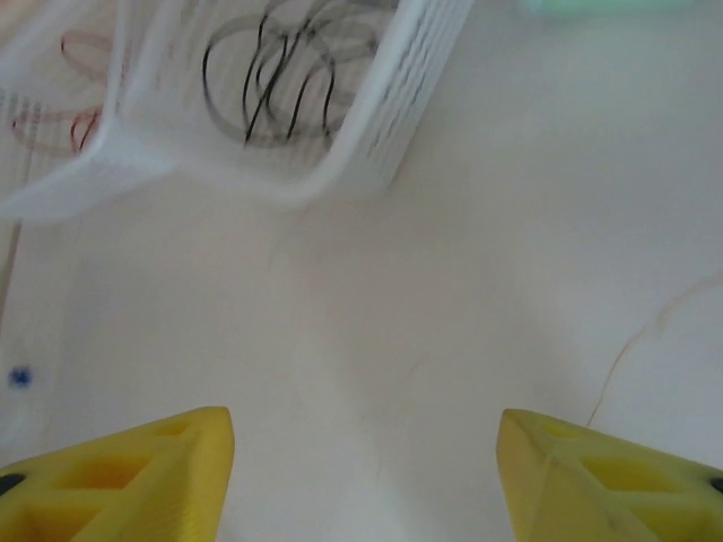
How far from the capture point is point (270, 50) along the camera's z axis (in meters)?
0.432

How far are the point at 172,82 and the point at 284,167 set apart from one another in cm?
12.4

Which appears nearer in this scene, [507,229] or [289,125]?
[507,229]

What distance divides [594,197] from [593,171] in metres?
0.016

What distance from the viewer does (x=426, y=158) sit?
0.325 m

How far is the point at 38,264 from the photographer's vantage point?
2.096ft

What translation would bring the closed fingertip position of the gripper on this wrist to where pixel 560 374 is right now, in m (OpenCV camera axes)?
(0.112, 0.024, 0.154)

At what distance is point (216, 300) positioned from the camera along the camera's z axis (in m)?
0.416

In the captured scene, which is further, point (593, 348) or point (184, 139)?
point (184, 139)

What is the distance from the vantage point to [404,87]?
0.879ft

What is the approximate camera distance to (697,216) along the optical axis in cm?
23.0

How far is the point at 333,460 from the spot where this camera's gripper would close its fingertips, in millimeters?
242

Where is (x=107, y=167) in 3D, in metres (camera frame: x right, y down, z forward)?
(-0.249, -0.103, 0.437)

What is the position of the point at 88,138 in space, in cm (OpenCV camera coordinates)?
(-38.4, -18.9, 62.4)

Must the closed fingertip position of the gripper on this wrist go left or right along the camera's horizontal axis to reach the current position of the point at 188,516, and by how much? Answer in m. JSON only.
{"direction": "left", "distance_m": 0.030}

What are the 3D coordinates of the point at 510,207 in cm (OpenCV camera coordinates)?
(9.7, -4.1, 28.4)

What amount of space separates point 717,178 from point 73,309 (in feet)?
2.119

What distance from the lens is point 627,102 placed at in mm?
260

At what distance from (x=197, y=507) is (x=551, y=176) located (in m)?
0.266

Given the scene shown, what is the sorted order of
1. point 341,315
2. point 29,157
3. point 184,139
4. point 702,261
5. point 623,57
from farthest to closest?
point 29,157 > point 184,139 > point 341,315 > point 623,57 > point 702,261

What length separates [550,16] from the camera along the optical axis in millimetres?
295

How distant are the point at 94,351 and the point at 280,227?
0.297m

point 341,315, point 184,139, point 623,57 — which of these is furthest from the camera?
point 184,139

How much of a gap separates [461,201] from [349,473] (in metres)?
0.202

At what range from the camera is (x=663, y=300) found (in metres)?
0.230

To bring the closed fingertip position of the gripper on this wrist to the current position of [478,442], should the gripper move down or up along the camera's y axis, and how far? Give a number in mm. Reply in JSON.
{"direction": "down", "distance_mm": 68}

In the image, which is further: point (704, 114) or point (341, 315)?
point (341, 315)
